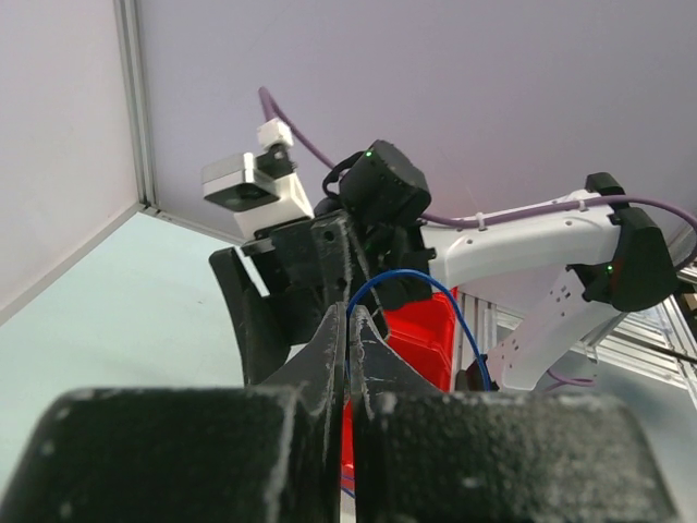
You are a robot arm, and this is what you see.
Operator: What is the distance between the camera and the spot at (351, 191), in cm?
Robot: 36.6 cm.
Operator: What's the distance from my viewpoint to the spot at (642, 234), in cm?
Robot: 38.4 cm.
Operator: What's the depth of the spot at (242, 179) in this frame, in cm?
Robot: 27.9 cm.
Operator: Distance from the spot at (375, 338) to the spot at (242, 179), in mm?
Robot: 200 mm.
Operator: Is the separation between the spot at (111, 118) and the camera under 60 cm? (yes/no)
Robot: No.
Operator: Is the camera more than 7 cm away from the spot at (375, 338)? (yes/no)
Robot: Yes.
